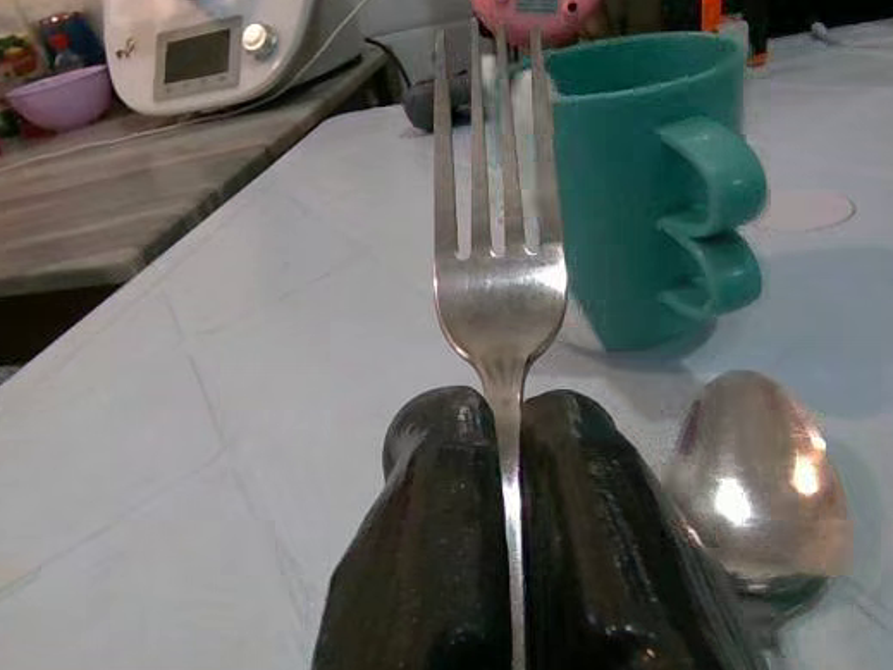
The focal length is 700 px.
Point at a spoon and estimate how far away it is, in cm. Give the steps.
Pixel: (752, 479)
Opposite edges: (692, 401), (831, 579)
Size in the image = √((831 − 692)² + (579 − 401)²) = 226 px
Physical size ≈ 5.5 cm
Depth = focal length × physical size ÷ size in the image = 700 × 5.5 ÷ 226 = 17.0 cm
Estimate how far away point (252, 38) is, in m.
0.78
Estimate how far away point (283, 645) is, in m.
0.18
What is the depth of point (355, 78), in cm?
86.9
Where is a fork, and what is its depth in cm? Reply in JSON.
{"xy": [503, 303], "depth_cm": 11.7}
